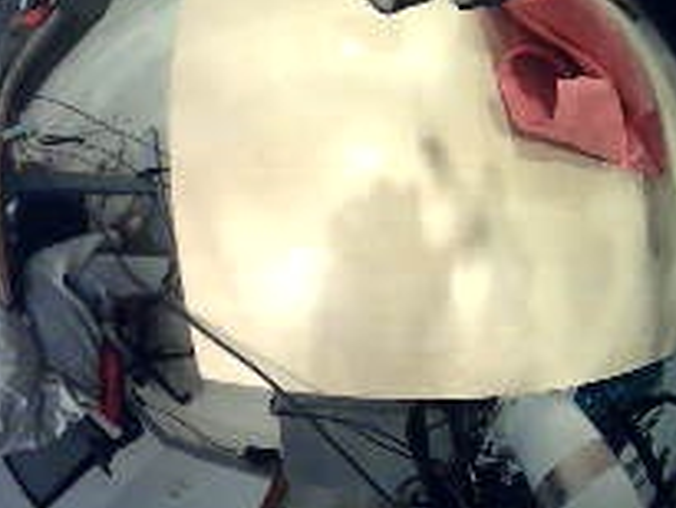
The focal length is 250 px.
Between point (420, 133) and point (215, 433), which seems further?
point (215, 433)

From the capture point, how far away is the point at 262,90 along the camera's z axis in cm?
20.8

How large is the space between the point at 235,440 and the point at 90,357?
104.0 centimetres

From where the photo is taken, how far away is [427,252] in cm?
20.7

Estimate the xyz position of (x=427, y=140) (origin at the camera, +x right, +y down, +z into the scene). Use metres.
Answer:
(0.075, -0.096, 0.197)

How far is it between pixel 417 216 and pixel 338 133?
96 mm

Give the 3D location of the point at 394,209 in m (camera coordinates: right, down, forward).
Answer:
(0.047, -0.037, 0.207)

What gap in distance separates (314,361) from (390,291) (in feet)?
0.33

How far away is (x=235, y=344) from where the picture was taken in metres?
0.24

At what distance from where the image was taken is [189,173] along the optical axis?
0.23 m

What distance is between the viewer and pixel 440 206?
0.20 metres

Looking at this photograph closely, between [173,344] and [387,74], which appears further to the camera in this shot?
[173,344]

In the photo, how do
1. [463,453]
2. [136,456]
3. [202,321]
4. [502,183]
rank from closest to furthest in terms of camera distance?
1. [502,183]
2. [202,321]
3. [463,453]
4. [136,456]

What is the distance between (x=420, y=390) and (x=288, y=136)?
10.67 inches

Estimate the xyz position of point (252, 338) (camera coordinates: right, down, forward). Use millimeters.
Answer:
(-89, 87, 236)

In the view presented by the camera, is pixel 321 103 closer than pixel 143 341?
Yes

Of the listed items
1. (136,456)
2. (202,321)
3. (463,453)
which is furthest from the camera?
(136,456)

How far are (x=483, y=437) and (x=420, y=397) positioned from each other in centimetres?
17.9

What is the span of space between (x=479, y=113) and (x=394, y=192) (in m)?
0.11

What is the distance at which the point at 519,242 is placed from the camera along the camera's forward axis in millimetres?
195

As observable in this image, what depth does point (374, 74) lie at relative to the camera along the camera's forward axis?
196 mm

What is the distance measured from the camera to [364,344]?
0.727 feet

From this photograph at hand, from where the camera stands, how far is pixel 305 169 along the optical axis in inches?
8.35
